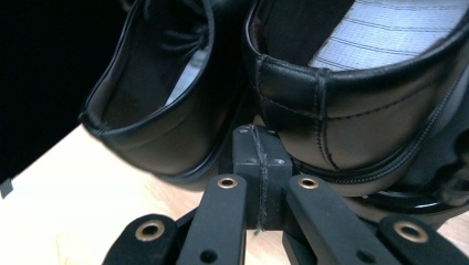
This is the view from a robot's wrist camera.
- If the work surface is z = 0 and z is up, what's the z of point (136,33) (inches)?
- It's 7.5 in up.
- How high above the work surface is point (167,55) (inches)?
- It's 6.4 in up.
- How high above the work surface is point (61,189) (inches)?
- Its height is 0.0 in.
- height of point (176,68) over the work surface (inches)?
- Its height is 5.9 in.
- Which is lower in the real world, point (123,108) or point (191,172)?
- Point (191,172) is lower.
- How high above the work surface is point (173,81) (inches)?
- Its height is 5.7 in.
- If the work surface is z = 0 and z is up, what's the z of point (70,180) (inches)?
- It's 0.0 in up.
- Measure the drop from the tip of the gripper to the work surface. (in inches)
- I'd estimate 6.4 in.
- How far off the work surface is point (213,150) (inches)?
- Its height is 5.0 in.
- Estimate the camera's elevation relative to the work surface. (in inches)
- It's 9.9 in up.
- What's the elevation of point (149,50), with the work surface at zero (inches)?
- It's 6.9 in up.
